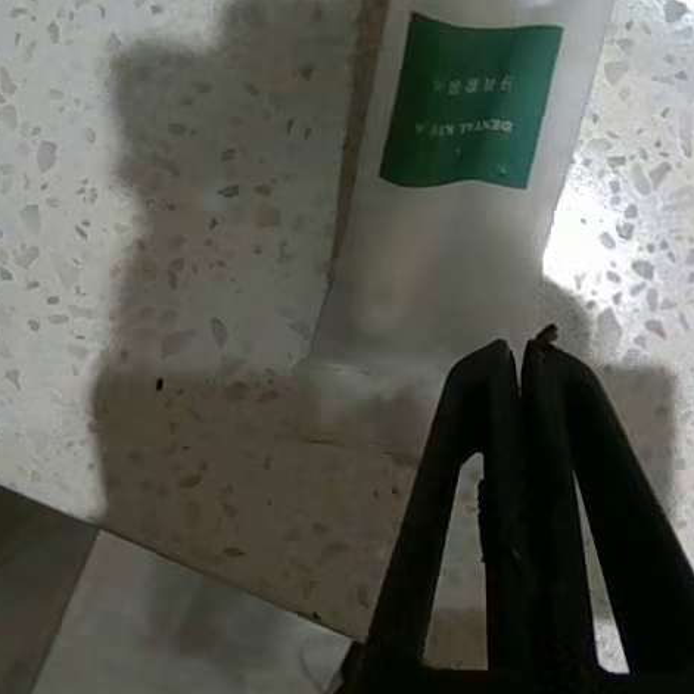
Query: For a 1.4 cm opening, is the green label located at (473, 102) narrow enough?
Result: no
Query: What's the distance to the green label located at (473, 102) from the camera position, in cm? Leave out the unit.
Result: 15.7
